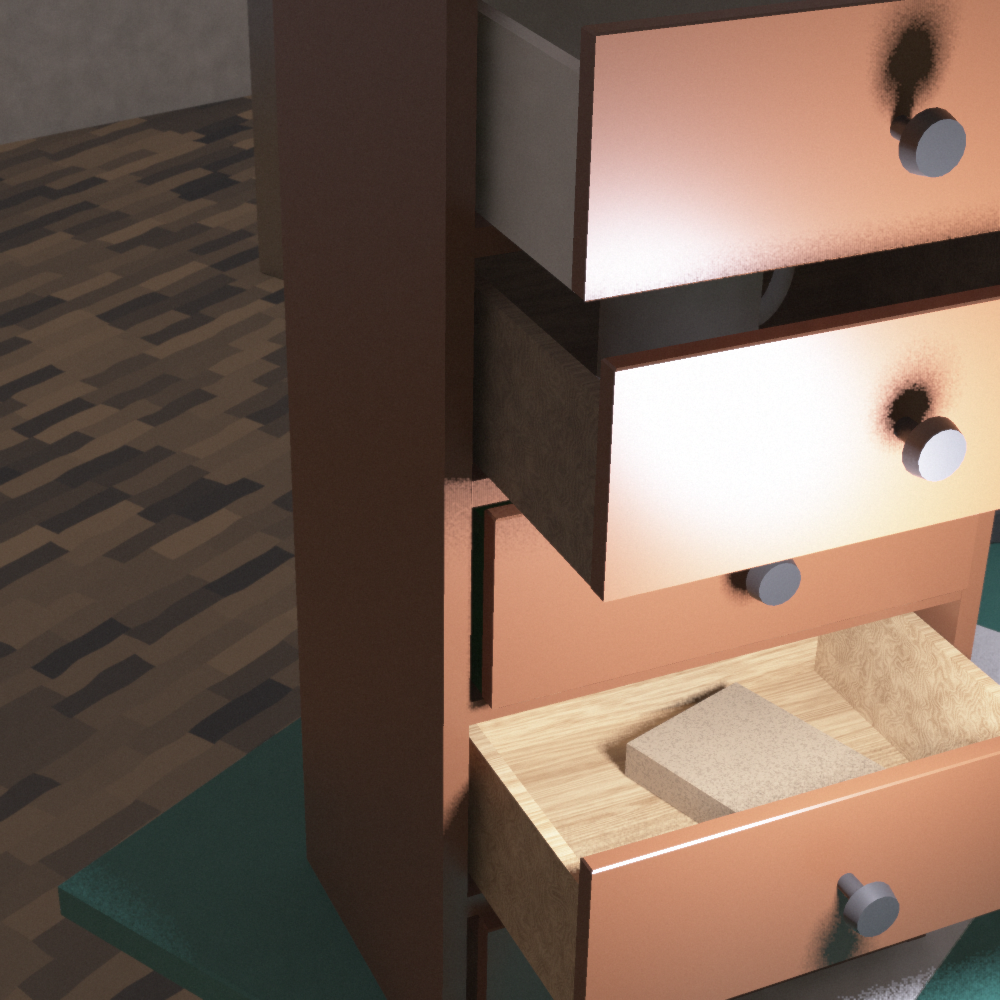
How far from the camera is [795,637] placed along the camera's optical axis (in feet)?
3.391

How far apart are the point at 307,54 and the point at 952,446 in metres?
0.369

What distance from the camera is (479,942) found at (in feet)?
3.397

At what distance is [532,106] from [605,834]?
0.441 meters

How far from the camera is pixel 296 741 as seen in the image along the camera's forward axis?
53.84 inches

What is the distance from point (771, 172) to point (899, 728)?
453mm

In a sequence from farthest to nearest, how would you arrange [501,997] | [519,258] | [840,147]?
1. [501,997]
2. [519,258]
3. [840,147]

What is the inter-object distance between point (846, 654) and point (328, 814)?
326mm

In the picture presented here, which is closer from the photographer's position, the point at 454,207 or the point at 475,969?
the point at 454,207

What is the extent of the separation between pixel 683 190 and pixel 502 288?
23.1 cm

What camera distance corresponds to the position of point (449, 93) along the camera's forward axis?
2.631 ft

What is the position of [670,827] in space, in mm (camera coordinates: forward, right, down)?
(1067, 93, 179)

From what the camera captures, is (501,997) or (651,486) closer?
(651,486)

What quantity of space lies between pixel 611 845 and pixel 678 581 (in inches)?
11.03

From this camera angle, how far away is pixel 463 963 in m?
1.040

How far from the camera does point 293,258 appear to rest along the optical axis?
1034mm

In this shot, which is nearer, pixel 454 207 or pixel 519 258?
pixel 454 207

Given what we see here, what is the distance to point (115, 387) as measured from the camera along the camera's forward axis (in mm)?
3496

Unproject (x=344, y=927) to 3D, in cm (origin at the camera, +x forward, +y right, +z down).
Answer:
(120.3, -9.6, 26.3)

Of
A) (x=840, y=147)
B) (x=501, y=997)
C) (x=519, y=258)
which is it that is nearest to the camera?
(x=840, y=147)

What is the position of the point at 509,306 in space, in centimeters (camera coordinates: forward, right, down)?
(85.4, 0.4, -8.4)

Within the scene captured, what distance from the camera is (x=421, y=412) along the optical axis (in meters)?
0.901

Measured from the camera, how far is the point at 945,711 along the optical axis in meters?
1.079
